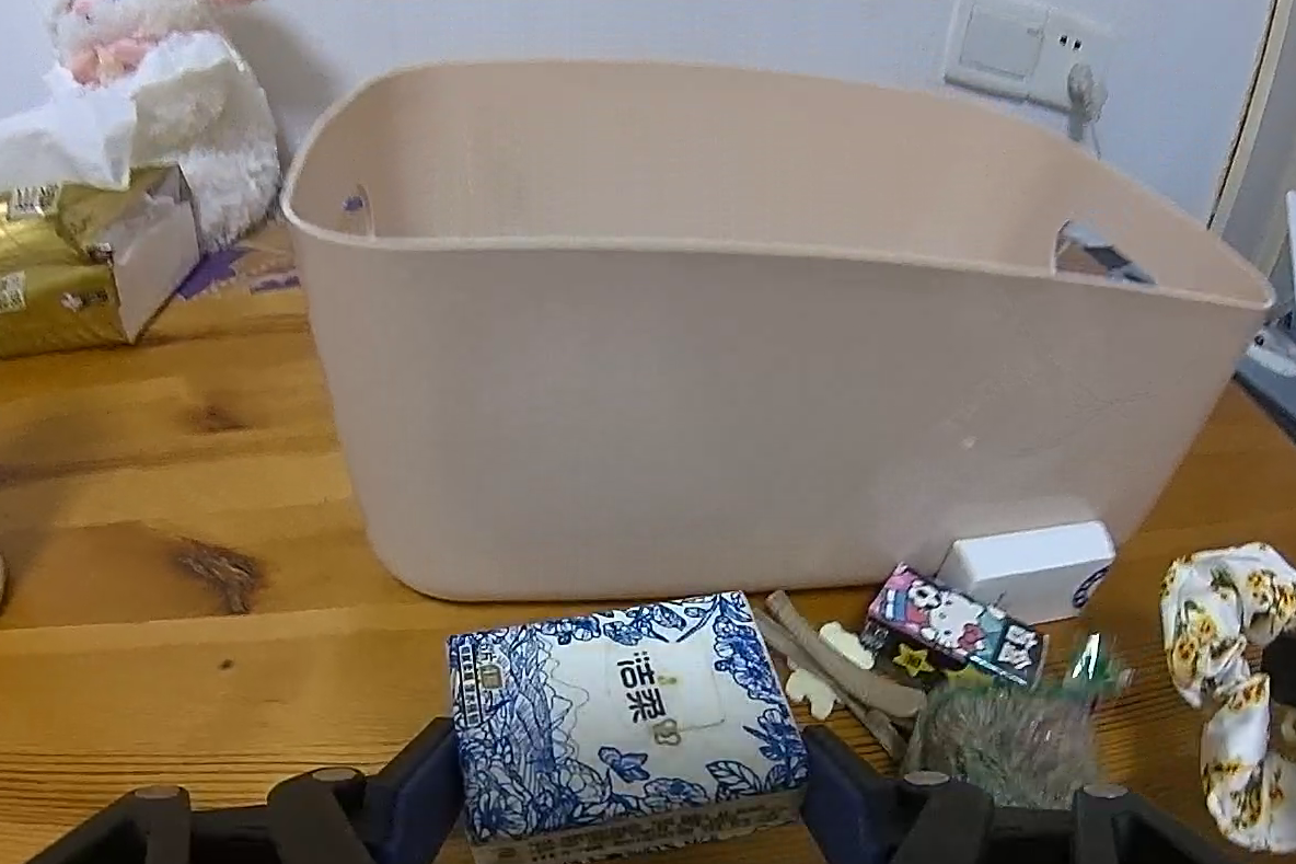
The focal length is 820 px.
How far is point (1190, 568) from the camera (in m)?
0.18
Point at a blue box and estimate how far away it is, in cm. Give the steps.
Pixel: (617, 729)
Endpoints: (461, 758), (786, 704)
Size in pixels = √((786 - 461)² + (758 - 704)²) = 329 px
Physical size ≈ 5.8 cm
Depth = focal length × physical size / size in pixels = 820 × 5.8 / 329 = 14.5 cm
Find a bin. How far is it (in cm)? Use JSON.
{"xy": [641, 330], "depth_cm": 16.2}
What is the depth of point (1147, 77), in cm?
56.0
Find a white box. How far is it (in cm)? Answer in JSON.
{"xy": [1037, 576], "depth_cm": 22.5}
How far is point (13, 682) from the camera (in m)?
0.20
